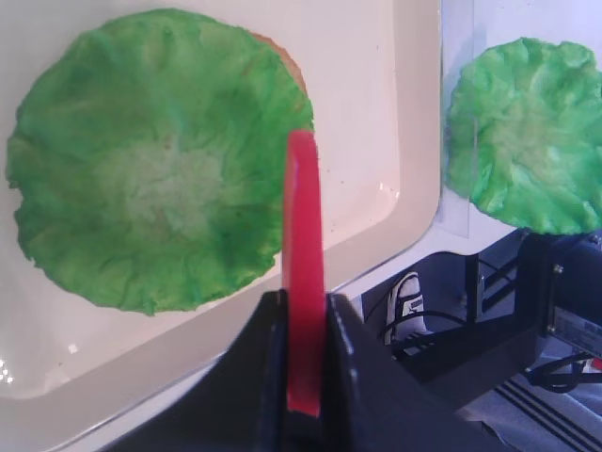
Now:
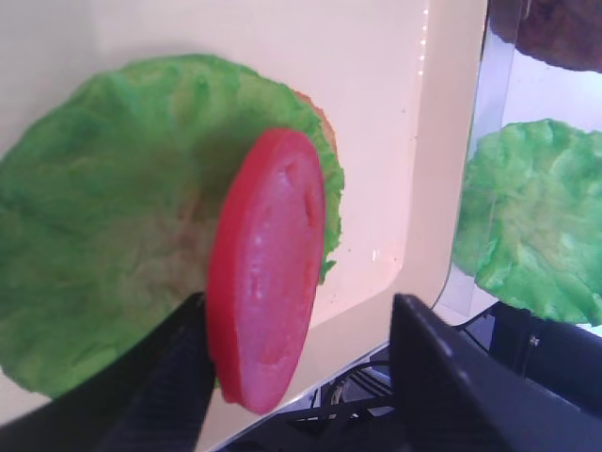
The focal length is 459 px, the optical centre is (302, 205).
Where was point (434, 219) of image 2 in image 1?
[420, 147]
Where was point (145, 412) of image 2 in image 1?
on the gripper
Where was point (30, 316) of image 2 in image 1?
[59, 230]
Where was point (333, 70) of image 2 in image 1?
[298, 15]
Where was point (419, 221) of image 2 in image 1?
[408, 151]
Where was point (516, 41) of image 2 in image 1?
out of view
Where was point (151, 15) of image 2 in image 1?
out of view
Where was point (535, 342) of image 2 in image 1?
[559, 270]
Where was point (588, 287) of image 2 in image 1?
[577, 196]
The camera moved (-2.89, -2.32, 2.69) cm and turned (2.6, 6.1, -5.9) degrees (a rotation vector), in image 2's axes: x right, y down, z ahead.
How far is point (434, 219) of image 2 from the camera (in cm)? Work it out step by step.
Same point in image 1: (420, 147)
Lens distortion: small
With the camera's turn undone = (420, 147) rotated by (-2.6, -6.1, 5.9) degrees = (373, 179)
Disparity in x = 373 - 434 = -61 px
Pixels from centre = 373 - 302 = 71 px
Depth = (focal length * move right - pixels from centre * move ahead) / disparity = (459 * (-2.89) - 71 * 2.69) / (-61) = (-1326.51 - 190.99) / (-61) = -1517.5 / (-61) = 24.9 cm
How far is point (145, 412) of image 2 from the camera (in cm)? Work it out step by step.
Same point in image 1: it moves with the camera, so can't triangulate
Depth ~ 6.9 cm
